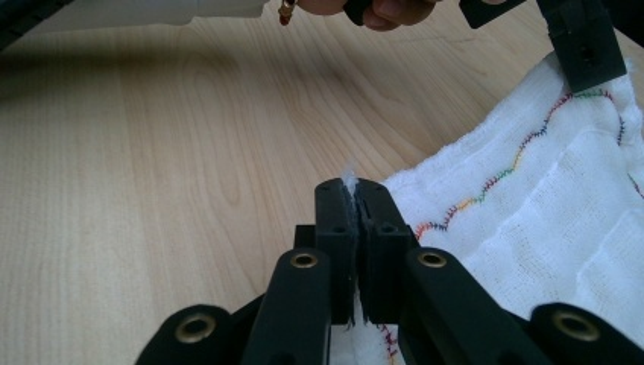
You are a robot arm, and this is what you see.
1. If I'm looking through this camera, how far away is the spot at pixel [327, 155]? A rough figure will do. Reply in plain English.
Seen from the camera, the spot at pixel [327, 155] lies at a depth of 0.20 meters.
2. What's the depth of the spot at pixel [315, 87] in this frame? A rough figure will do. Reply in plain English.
In this image, the depth of the spot at pixel [315, 87] is roughly 0.23 meters.
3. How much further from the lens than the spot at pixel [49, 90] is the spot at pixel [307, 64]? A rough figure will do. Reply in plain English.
The depth of the spot at pixel [307, 64] exceeds that of the spot at pixel [49, 90] by 0.05 meters.
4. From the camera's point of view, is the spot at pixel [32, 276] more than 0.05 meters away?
Yes
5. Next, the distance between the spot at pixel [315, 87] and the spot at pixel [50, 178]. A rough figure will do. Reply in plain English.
The vector from the spot at pixel [315, 87] to the spot at pixel [50, 178] has a length of 0.16 meters.
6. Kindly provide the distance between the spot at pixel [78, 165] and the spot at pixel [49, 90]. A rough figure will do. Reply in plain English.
A straight line from the spot at pixel [78, 165] to the spot at pixel [49, 90] would be 0.06 meters long.
